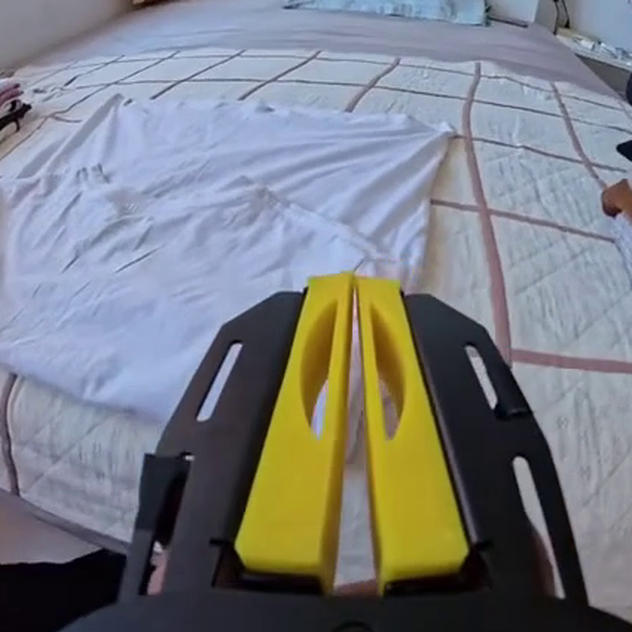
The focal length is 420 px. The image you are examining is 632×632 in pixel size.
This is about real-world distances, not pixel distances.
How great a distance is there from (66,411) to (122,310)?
8.6 centimetres

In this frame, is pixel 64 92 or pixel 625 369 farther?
pixel 64 92

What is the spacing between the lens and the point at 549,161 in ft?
1.611

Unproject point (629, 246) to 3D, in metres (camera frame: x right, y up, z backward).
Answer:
(0.307, 0.074, -0.335)

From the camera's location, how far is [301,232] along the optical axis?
36.9 centimetres

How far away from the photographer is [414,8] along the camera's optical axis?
1.329 metres

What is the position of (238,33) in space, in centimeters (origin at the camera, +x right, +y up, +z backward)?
(-24.5, 82.5, -106.6)

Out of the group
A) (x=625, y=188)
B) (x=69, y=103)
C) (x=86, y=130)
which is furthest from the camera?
(x=69, y=103)

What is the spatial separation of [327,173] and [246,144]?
131 mm

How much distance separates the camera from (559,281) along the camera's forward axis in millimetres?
327

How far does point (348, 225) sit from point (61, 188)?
13.36 inches

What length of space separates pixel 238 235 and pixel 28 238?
0.231 metres

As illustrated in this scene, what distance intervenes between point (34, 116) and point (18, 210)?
0.430 meters

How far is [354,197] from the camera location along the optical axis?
41.5 cm

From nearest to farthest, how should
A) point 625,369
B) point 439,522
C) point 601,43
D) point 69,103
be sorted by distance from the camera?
point 439,522 < point 625,369 < point 69,103 < point 601,43

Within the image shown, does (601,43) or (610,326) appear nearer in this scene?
(610,326)

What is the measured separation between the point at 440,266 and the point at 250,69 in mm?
677

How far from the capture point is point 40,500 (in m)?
0.279

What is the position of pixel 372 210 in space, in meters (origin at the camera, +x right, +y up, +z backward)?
(0.054, 0.104, -0.401)

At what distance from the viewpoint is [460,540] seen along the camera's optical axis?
5.9 centimetres

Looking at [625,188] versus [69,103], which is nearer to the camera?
[625,188]

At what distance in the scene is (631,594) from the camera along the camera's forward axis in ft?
0.617

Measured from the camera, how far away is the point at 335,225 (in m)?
0.378
